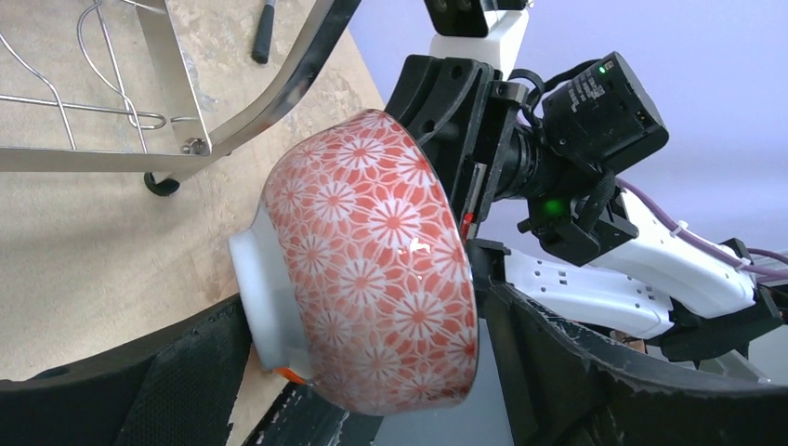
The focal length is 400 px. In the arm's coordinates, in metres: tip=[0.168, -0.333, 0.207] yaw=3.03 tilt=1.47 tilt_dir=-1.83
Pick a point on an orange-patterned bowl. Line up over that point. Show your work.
Orange-patterned bowl: pixel (351, 260)
Going straight down, the gripper lands at: (116, 364)
Gap right in the picture ≈ -0.043 m (measured parallel to the ground, though from here the point appears right of the landing spot)
Gap up in the picture ≈ -0.012 m (measured parallel to the ground, though from here the point appears above the landing spot)
Picture right, in the arm's axes = (cos(yaw), sin(yaw)) = (cos(3.03), sin(3.03)) = (-0.994, 0.111)
Picture up, in the arm's axes = (-sin(yaw), cos(yaw)) = (-0.111, -0.994)
Move = gap right * picture right + gap up * picture up = -0.043 * (-0.994, 0.111) + (-0.012) * (-0.111, -0.994) = (0.044, 0.007) m
Goal = tip + move = (0.168, -0.333) + (0.044, 0.007) = (0.212, -0.326) m
Distance to move = sqrt(0.044^2 + 0.007^2) = 0.045 m
Lined up already (within 0.02 m)? 0.045 >= 0.02, so no
